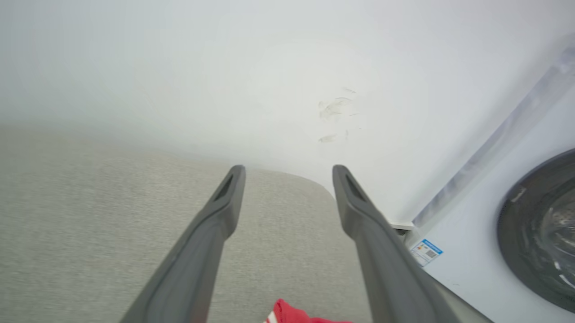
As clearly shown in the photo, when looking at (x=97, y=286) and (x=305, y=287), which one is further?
(x=305, y=287)

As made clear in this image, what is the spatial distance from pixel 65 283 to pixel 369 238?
0.894ft

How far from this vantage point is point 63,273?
0.195m

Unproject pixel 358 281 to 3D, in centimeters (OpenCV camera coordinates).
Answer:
(10.3, 17.4, 31.0)

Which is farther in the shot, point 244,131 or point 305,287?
point 244,131

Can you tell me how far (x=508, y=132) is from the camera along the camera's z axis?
65.8 centimetres

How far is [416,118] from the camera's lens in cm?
62.0

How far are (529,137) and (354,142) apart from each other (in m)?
0.448

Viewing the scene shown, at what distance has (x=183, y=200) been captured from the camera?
31.4 cm

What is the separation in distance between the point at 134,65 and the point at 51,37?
0.523 ft

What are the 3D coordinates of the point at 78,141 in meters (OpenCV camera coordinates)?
(-0.345, -0.029, 0.355)

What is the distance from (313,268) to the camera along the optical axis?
29.7cm

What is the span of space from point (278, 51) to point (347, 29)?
6.16 inches

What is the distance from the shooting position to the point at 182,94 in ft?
1.662

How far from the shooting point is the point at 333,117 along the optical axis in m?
0.589

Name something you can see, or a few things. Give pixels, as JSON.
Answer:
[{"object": "washing machine", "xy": [538, 233]}]

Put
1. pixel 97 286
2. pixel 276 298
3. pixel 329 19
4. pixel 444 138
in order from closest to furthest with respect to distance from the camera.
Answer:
pixel 97 286 → pixel 276 298 → pixel 329 19 → pixel 444 138

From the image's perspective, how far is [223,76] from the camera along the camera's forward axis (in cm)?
49.6
